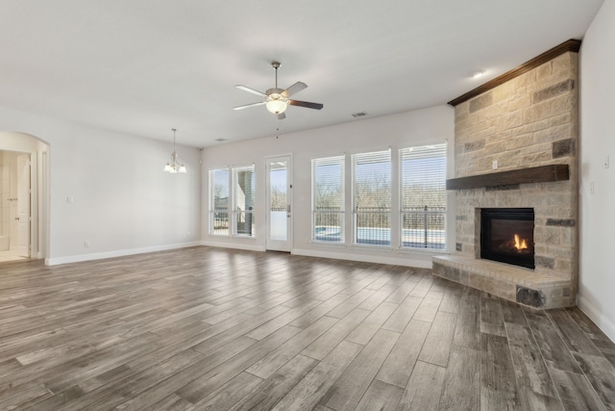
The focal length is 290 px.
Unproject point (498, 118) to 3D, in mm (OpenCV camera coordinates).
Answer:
(2740, -1242, 4180)

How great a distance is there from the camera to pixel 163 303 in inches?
134

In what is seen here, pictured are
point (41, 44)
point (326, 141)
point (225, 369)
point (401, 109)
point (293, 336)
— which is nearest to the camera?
point (225, 369)

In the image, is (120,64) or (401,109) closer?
(120,64)

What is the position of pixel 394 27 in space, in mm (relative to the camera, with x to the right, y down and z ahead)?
(870, -1778, 2910)

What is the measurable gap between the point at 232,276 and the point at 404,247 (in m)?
3.18

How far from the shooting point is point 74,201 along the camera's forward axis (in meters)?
6.09

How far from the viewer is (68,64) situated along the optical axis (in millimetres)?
3600

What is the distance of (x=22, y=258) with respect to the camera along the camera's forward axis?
6473 mm

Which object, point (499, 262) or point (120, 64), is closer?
point (120, 64)

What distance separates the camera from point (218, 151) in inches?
331

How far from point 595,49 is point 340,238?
15.2ft

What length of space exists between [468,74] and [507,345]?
3.38 m

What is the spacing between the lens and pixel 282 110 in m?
3.60

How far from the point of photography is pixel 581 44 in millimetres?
3205

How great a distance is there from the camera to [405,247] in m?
5.51

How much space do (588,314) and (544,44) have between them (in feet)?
9.57

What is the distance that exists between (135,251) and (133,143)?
263 centimetres

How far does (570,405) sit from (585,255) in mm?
2164

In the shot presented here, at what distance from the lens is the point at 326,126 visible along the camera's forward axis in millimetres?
6500

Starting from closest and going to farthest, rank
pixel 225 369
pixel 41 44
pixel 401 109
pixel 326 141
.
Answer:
pixel 225 369
pixel 41 44
pixel 401 109
pixel 326 141

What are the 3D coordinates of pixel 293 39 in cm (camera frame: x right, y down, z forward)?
(-15, -176, 310)

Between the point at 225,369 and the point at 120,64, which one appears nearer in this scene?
the point at 225,369
